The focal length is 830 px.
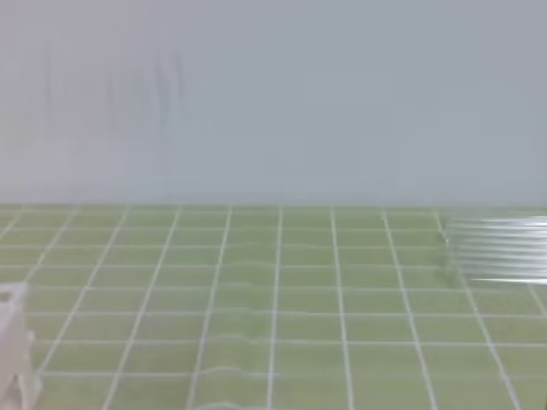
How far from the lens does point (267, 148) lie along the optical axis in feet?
2.500

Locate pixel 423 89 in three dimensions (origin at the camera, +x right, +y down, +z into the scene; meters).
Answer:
(0.133, -0.102, 0.737)

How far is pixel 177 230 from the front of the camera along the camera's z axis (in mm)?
720

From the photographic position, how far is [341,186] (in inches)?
30.40

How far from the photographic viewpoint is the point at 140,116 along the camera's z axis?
2.480 feet

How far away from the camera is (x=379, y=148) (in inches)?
29.85

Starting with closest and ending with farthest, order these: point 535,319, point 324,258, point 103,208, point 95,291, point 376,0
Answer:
point 535,319, point 95,291, point 324,258, point 376,0, point 103,208

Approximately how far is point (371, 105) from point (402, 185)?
82 millimetres

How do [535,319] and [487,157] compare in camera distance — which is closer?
[535,319]

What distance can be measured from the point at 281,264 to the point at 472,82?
244 millimetres

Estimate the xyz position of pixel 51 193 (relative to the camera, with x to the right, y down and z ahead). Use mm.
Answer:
(-207, -11, 783)

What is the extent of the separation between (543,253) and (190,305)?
11.44 inches

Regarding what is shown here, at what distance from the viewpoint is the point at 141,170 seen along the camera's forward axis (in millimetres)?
774

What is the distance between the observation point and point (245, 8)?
71.7 cm

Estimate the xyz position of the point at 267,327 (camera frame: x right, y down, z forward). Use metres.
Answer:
(-0.004, 0.082, 0.556)

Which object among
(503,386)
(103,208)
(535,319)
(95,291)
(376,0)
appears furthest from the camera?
(103,208)

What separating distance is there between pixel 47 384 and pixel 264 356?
0.429ft

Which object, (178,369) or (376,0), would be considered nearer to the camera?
(178,369)

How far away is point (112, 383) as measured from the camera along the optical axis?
1.617ft

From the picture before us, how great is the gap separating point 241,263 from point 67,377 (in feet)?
0.626

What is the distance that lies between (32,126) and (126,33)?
0.125m

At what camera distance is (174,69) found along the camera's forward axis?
73.8cm
